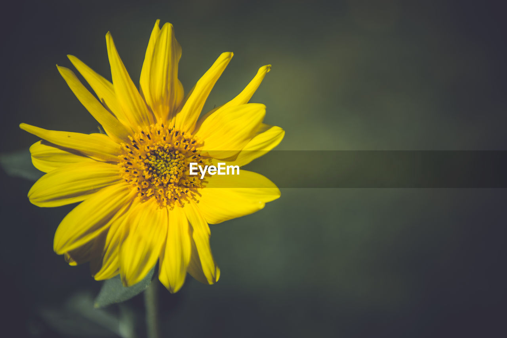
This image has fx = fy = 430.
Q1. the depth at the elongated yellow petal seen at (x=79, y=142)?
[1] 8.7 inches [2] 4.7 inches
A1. 2

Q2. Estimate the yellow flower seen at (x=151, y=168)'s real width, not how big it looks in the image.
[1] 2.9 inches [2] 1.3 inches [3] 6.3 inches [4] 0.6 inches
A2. 1

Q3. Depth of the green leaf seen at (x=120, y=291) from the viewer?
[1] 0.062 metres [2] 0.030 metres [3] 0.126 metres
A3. 3

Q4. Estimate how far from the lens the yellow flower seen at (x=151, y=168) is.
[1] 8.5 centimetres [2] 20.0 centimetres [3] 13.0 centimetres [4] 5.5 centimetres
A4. 3

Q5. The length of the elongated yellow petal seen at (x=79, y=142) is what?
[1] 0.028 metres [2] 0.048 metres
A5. 1

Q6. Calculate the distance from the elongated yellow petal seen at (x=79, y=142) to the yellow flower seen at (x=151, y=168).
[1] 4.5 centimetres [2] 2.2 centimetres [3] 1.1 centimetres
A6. 2

